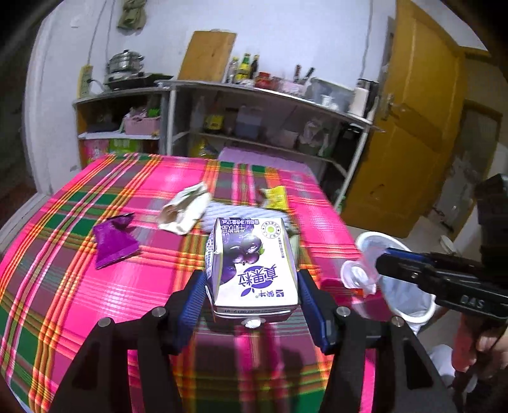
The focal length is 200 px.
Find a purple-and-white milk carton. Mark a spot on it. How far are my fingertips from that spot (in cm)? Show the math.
Where the fingertips would meet: at (251, 272), depth ≈ 13.1 cm
Purple-and-white milk carton: at (252, 264), depth ≈ 12.2 cm
Ahead = object depth - fingertip depth = 12.2 - 13.1 = -0.9 cm
Right of the fingertips ≈ 0.1 cm
Down from the fingertips ≈ -0.8 cm
Distance = √(ahead² + right² + down²) = √((-0.9)² + 0.1² + (-0.8)²) = 1.2 cm
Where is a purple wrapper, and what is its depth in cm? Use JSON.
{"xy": [113, 241], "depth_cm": 18.2}
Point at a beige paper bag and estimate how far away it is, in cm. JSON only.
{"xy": [186, 211], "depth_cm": 26.3}
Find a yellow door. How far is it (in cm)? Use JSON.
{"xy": [410, 143], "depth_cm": 90.5}
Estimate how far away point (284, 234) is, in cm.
13.9
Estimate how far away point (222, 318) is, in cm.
10.6
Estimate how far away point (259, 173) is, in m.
0.453
